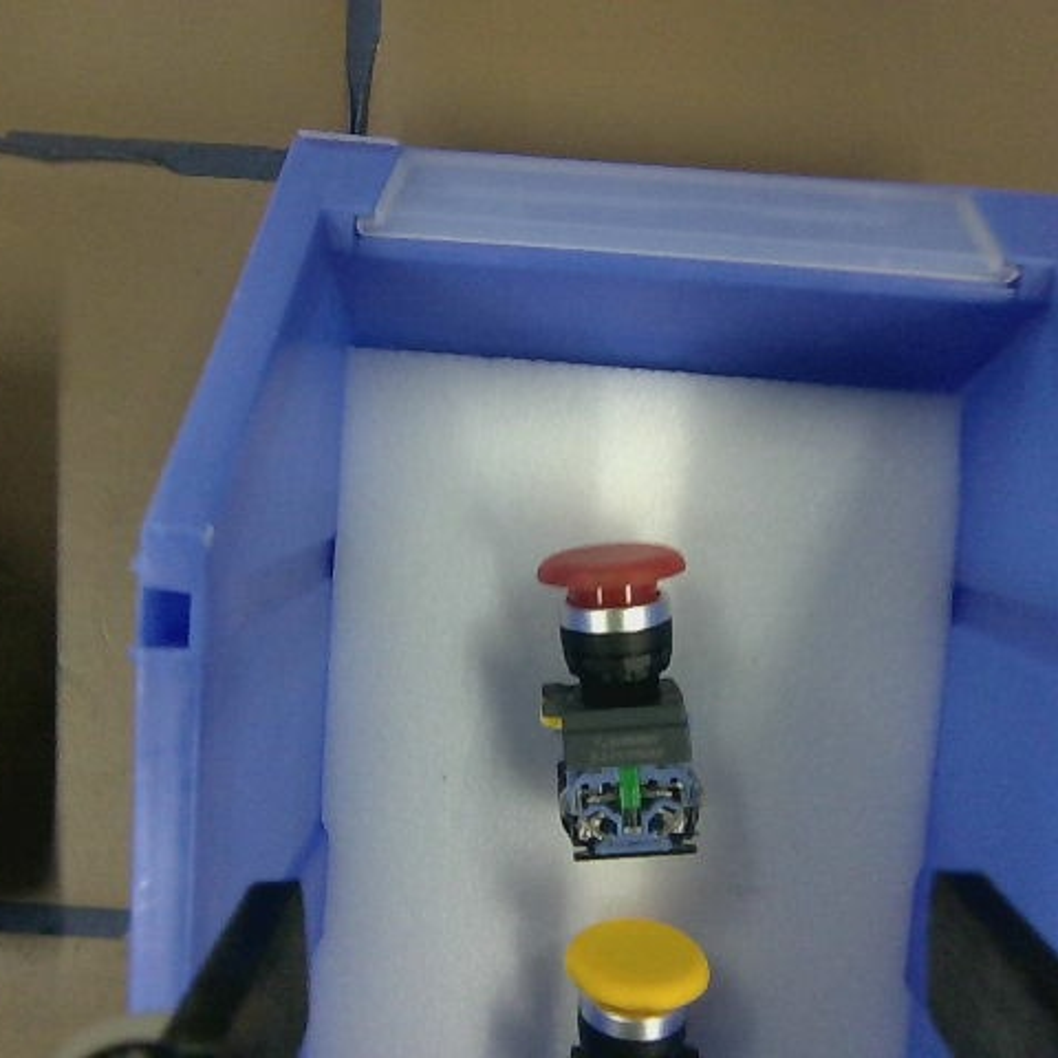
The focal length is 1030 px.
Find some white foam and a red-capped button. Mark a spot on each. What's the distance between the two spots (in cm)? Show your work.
White foam: at (807, 497), depth ≈ 28.5 cm
Red-capped button: at (602, 574), depth ≈ 25.8 cm
Offset in the image plane ≈ 6.2 cm
Depth offset = 28.5 - 25.8 = 2.7 cm
Total distance = √(offset in the image plane² + depth offset²) = √(6.2² + 2.7²) = 6.8 cm
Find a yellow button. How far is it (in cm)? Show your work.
Location: (635, 968)
Edges: (567, 968), (708, 968)
Size in the image = 708 - 567 = 141 px
Physical size ≈ 3.7 cm
Depth = focal length · physical size / size in the image = 1030 · 3.7 / 141 = 27.0 cm
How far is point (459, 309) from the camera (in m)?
0.263
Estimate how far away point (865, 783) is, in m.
0.291
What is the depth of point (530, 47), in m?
0.306
